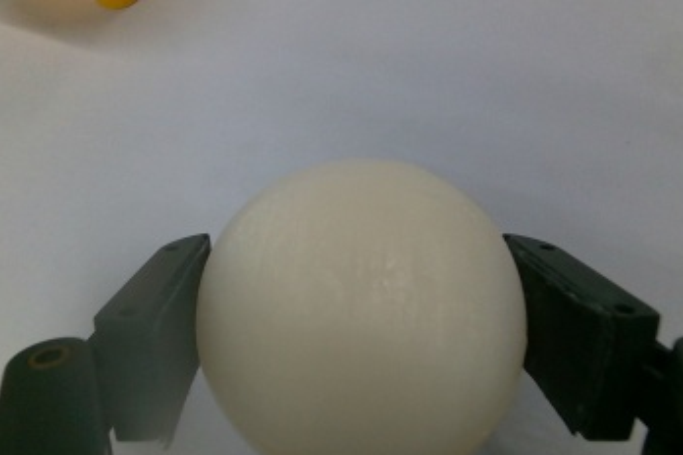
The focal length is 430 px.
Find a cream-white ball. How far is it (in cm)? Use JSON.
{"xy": [362, 312], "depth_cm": 7.0}
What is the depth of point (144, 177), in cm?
16.2
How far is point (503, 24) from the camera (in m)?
0.166
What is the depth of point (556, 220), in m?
0.135
